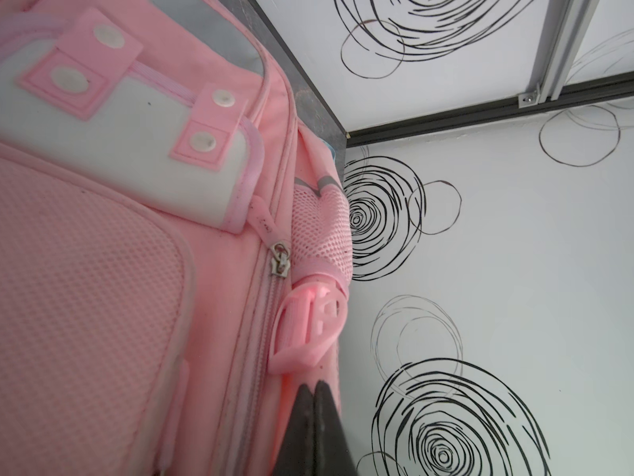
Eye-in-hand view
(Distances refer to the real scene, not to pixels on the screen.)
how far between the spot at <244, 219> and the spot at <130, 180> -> They're about 5.1 centimeters apart.
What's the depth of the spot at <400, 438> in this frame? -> 55.5 centimeters from the camera.
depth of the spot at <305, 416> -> Depth: 7.4 centimeters.
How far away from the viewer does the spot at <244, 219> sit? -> Its depth is about 13.3 centimeters.
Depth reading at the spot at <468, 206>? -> About 58.2 centimeters.
